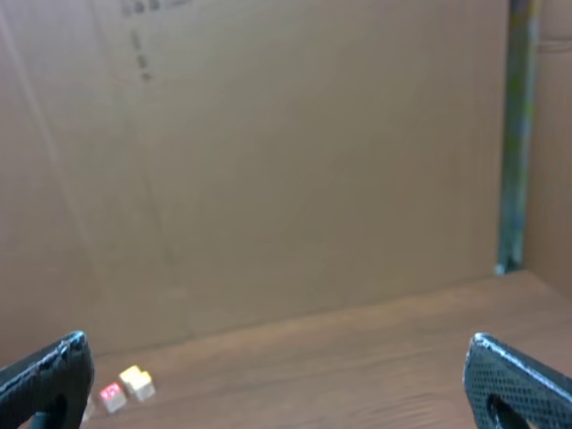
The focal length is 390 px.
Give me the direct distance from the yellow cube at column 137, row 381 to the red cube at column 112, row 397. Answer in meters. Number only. 0.045
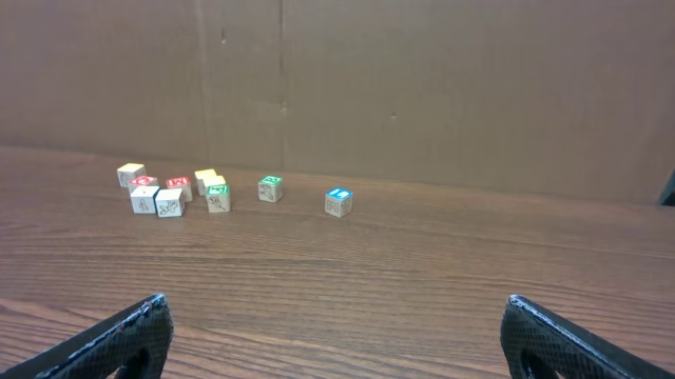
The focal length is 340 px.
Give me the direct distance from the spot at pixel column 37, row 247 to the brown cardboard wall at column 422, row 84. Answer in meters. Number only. 0.570
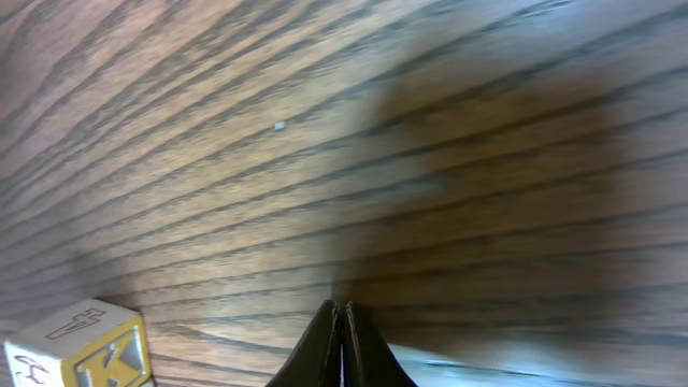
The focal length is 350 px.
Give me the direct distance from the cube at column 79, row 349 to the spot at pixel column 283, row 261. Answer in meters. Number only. 0.077
